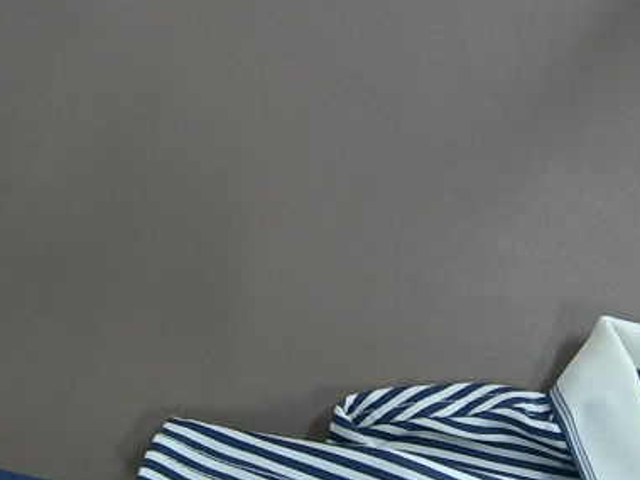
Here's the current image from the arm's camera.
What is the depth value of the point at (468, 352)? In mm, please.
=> Measured from the camera, the point at (468, 352) is 311 mm away.
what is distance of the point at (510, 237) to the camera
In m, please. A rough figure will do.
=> The estimated depth of the point at (510, 237) from the camera is 0.33 m.
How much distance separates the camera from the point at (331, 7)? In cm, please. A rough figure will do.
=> The distance between the lens and the point at (331, 7) is 35 cm.
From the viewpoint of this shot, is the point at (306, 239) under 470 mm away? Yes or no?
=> yes
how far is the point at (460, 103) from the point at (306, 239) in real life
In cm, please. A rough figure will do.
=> The segment joining the point at (306, 239) and the point at (460, 103) has a length of 10 cm.
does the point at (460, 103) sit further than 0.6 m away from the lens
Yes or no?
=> no
